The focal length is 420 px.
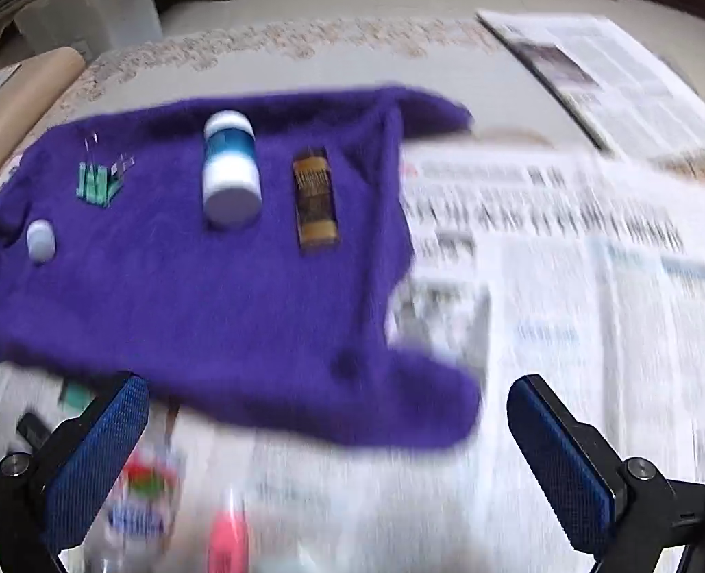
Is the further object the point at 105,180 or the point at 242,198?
the point at 105,180

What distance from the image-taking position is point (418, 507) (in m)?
0.166

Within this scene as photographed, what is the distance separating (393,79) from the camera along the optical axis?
33.2cm

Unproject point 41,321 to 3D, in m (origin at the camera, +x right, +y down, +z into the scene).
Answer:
(-0.209, 0.028, 0.229)

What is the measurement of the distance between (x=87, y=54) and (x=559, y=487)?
1802mm

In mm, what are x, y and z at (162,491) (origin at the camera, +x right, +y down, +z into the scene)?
(-88, 100, 170)

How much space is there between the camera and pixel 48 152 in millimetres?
301

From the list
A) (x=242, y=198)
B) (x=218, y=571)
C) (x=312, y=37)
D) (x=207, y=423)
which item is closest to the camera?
(x=218, y=571)

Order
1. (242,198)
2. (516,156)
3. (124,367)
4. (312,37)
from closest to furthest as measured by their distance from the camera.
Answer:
(124,367), (242,198), (516,156), (312,37)

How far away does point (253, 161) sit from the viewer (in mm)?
246

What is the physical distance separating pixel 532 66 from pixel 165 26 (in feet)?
6.235

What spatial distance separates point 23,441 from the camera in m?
0.189

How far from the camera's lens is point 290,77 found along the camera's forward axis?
0.352m

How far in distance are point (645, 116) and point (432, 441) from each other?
320 mm

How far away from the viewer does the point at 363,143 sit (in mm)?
261

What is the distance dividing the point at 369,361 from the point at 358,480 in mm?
59

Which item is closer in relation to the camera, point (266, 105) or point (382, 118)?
point (382, 118)

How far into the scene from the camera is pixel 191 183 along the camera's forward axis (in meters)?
0.279

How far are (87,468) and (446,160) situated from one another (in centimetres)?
26.5

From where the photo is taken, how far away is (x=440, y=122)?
10.77 inches

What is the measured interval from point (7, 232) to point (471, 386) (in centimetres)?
36.3

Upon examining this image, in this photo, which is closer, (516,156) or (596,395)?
(596,395)

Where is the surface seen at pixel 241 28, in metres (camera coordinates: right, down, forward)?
(-0.134, -0.315, 0.435)
